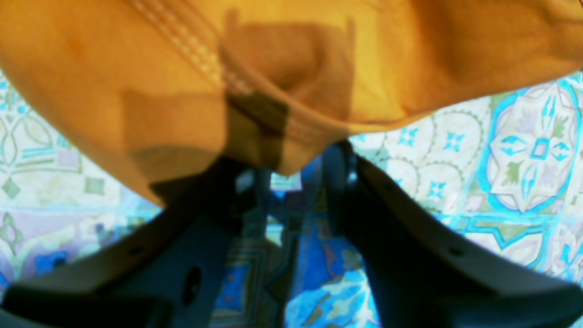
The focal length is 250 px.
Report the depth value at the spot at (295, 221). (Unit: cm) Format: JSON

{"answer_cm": 12.0}

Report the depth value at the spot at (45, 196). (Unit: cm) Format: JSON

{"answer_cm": 10.6}

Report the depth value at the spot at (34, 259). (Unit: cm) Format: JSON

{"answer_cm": 11.0}

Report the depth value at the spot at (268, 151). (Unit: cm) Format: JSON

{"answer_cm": 9.0}

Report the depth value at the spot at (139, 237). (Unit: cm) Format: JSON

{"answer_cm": 6.1}

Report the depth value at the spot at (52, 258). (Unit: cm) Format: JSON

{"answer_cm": 11.1}

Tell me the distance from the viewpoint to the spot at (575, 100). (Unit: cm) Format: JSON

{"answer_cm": 12.8}

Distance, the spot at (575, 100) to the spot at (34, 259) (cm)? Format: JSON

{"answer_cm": 27.6}

